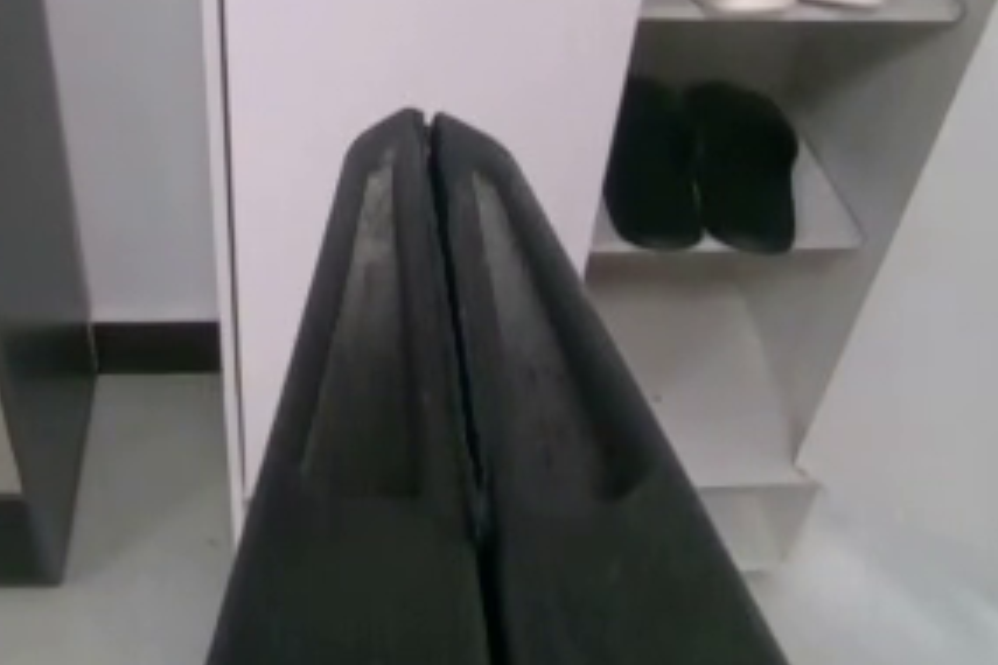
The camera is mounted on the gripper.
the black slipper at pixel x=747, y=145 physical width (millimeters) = 71
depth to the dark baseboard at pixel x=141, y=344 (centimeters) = 116.3
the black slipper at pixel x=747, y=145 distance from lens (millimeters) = 896
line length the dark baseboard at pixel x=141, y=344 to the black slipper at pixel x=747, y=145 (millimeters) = 602
